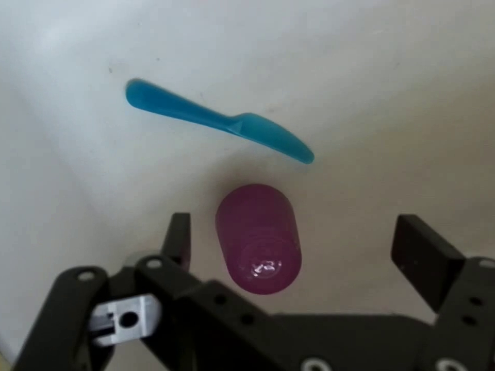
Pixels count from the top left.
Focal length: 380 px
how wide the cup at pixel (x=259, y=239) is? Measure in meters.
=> Around 0.063 meters across.
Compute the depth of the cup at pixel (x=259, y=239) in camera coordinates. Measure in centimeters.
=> Approximately 29.1 centimeters.
